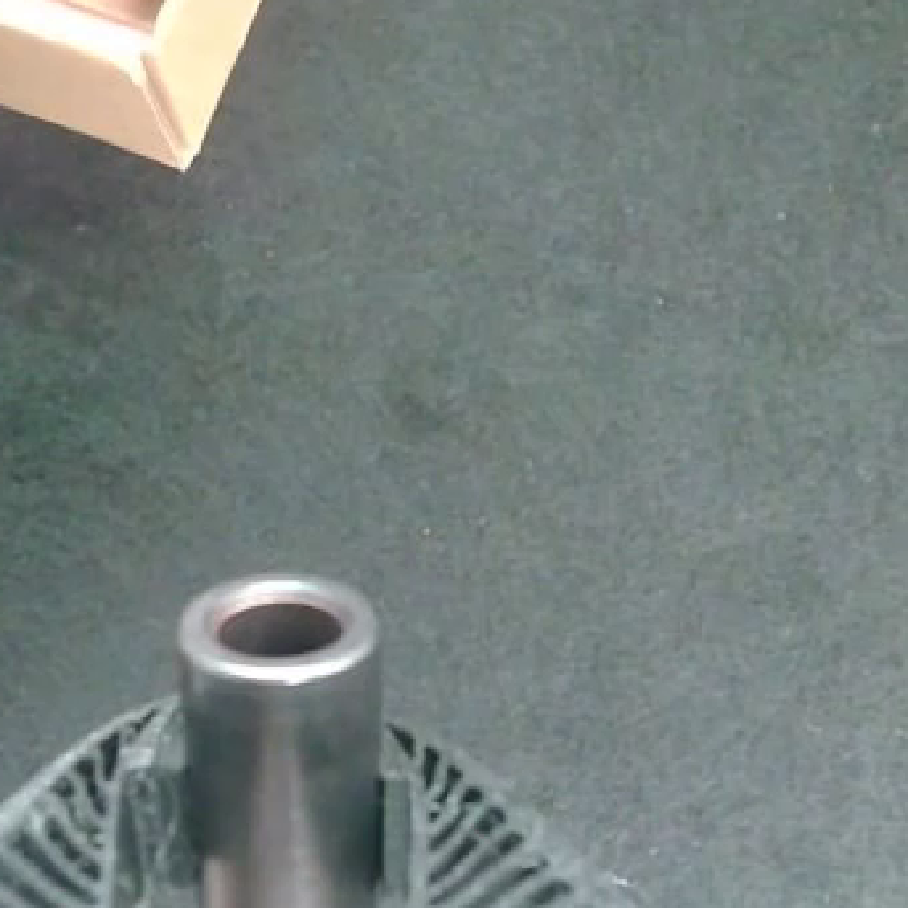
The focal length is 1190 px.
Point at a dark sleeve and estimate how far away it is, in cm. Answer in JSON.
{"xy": [273, 731], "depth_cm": 11.4}
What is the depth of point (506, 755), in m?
0.221
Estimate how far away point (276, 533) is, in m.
0.228
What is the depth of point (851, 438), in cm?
22.4
